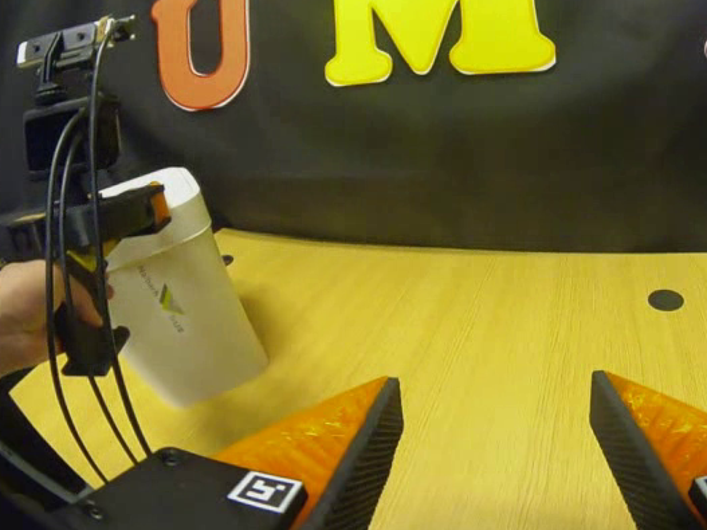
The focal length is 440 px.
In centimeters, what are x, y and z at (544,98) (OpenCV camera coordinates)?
(25.4, -26.0, 50.6)

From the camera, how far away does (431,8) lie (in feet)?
1.636

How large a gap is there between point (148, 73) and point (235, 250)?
0.494m

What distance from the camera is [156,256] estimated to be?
0.446m

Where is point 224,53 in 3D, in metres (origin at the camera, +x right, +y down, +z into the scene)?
(-0.272, -0.415, 0.689)

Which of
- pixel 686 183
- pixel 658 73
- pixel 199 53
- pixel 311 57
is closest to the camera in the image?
pixel 658 73

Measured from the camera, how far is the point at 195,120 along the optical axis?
0.814 meters

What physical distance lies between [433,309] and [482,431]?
247 millimetres

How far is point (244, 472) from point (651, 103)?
624mm

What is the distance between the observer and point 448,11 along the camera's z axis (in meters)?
0.491

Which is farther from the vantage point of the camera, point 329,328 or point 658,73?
point 329,328

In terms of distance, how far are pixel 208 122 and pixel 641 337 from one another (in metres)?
0.869

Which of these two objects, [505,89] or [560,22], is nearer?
[560,22]

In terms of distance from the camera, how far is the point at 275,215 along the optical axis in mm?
883

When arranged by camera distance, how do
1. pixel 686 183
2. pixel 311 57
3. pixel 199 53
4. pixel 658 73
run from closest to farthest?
pixel 658 73, pixel 686 183, pixel 311 57, pixel 199 53

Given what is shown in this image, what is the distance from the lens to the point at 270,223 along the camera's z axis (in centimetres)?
90.6

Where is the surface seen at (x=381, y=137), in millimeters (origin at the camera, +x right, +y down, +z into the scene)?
(39, -230, 663)

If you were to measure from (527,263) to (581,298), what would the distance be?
0.438ft

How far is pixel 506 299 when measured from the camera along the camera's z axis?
0.615 m

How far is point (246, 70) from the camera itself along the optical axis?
27.37 inches

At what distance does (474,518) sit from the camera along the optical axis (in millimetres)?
338

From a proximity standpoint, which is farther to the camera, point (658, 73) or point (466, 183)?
point (466, 183)

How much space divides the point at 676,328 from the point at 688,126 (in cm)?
33.2
